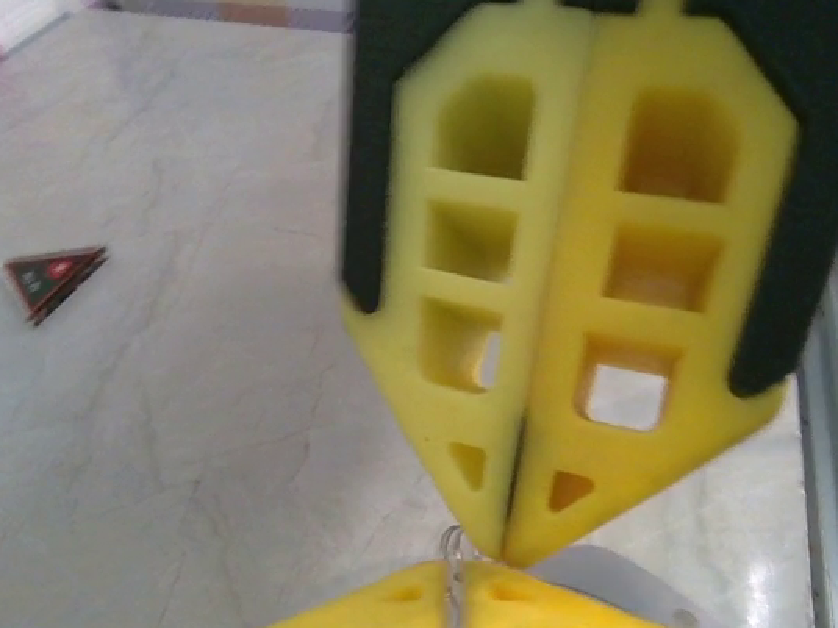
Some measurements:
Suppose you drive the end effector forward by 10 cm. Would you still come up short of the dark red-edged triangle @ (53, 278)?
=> yes
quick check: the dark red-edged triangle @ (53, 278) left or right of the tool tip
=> left
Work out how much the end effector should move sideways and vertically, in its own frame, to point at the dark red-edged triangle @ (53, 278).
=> left 24.8 cm and down 4.7 cm
